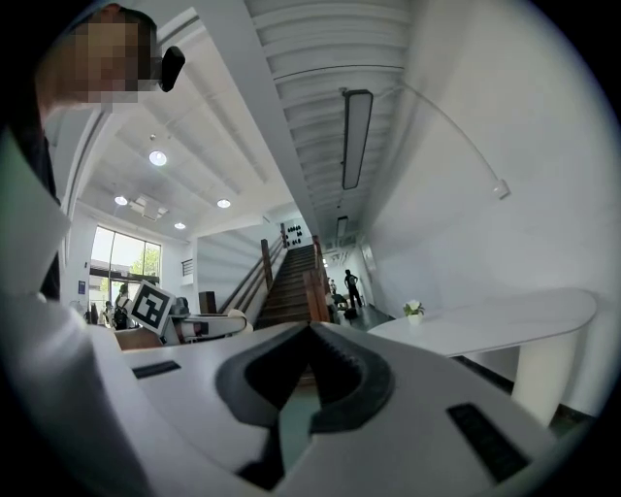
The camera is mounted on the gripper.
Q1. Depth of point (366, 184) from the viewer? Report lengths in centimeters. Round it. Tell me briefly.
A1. Along the camera's viewing axis, point (366, 184) is 237 centimeters out.

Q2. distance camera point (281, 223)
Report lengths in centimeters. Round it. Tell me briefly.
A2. Relative to the camera, point (281, 223) sits at a depth of 605 centimeters.

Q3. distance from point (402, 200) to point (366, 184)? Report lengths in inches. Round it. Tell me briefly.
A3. In the real scene, point (402, 200) and point (366, 184) are separated by 37 inches, point to point.

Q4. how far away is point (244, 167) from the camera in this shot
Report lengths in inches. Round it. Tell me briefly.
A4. Point (244, 167) has a depth from the camera of 177 inches.

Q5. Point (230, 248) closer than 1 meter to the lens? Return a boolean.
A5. false

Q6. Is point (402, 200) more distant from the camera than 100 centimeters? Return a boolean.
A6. true

